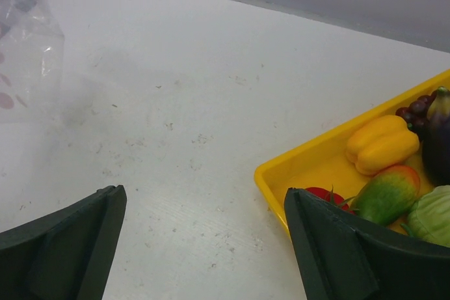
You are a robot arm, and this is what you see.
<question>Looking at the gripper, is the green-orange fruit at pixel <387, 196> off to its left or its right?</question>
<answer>I'm going with right.</answer>
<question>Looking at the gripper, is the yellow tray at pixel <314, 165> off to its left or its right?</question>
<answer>I'm going with right.</answer>
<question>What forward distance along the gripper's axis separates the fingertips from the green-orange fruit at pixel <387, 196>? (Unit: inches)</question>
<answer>Approx. 4.1 in.</answer>
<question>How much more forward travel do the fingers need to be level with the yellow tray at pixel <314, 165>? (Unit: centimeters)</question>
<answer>19.0 cm in the pointing direction.</answer>
